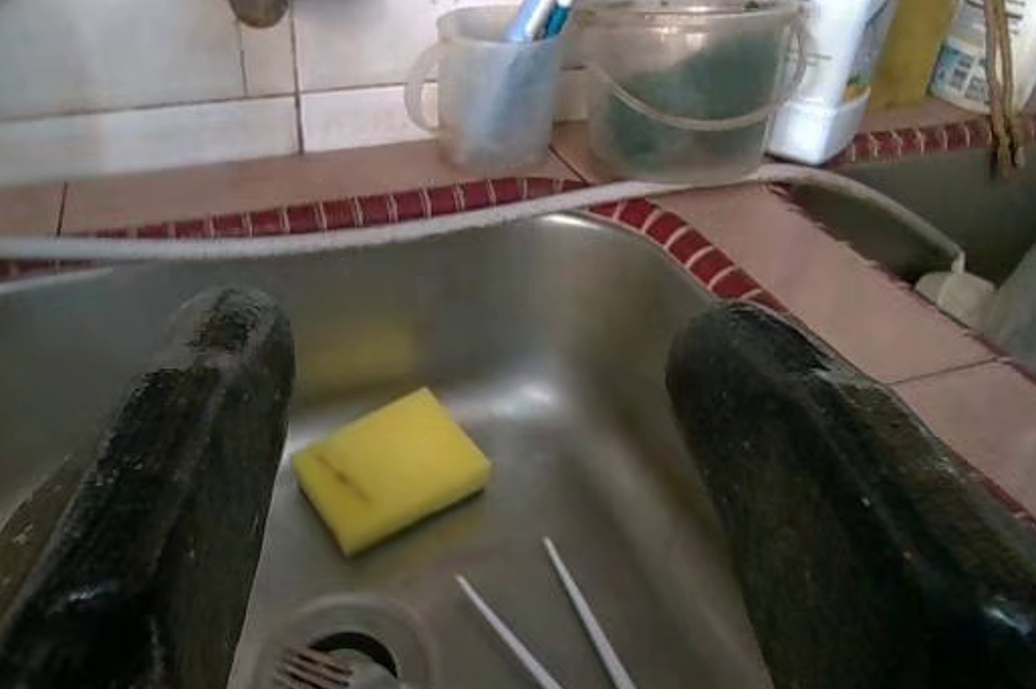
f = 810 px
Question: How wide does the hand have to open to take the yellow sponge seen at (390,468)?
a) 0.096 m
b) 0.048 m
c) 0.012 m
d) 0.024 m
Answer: a)

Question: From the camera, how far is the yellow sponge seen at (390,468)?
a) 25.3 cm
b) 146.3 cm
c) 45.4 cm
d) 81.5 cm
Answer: c)

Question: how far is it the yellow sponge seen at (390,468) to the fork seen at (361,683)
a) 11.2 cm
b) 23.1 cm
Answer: a)

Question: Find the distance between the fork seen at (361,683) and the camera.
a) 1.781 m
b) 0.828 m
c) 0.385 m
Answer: c)

